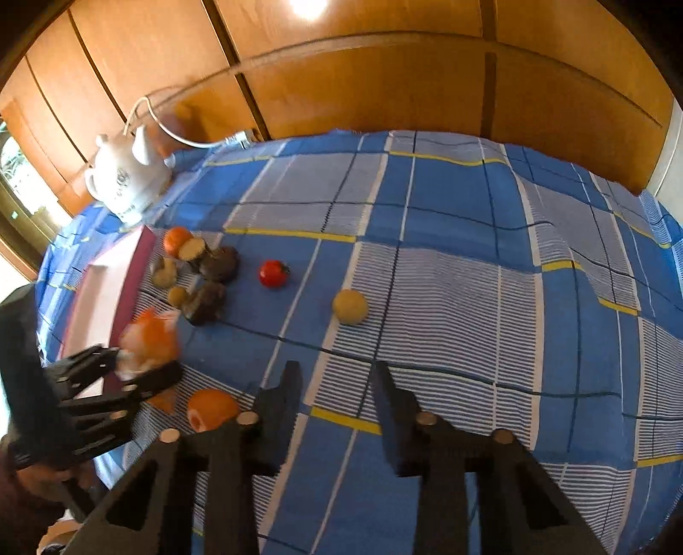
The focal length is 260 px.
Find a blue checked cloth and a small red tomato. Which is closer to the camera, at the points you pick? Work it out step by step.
Blue checked cloth: pixel (518, 282), depth: about 18.6 cm
Small red tomato: pixel (273, 272), depth: about 22.2 cm
Comparison: 18.6 < 22.2
Closer to the camera: blue checked cloth
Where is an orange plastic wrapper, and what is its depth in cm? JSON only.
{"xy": [148, 340], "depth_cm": 15.7}
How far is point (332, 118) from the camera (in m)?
0.36
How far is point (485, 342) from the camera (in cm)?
17.0
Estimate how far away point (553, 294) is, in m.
0.16
